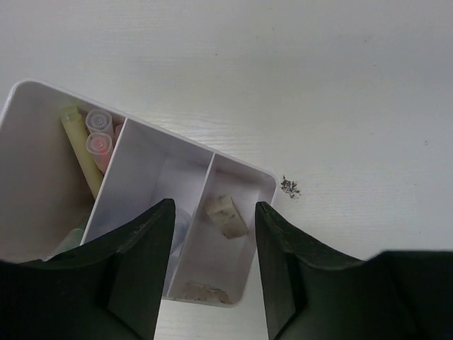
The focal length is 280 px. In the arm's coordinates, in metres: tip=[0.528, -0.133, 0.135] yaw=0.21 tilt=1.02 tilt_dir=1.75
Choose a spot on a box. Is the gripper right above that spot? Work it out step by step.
Box: at (156, 164)
Spot straight below the gripper: (212, 207)
Offset right in the picture ≈ -0.046 m
Offset up in the picture ≈ 0.034 m
Picture right, in the arm's axes = (cos(yaw), sin(yaw)) = (cos(0.21), sin(0.21)) = (0.978, 0.208)
Picture up, in the arm's axes = (-sin(yaw), cos(yaw)) = (-0.208, 0.978)
Move = offset right × picture right + offset up × picture up = -0.046 × (0.978, 0.208) + 0.034 × (-0.208, 0.978) = (-0.052, 0.024) m
Target = tip + move = (0.528, -0.133) + (-0.052, 0.024) = (0.476, -0.109) m
Distance to move = √((-0.052)² + 0.024²) = 0.057 m
Lined up (within 0.02 m)? 0.057 ≥ 0.02, so no
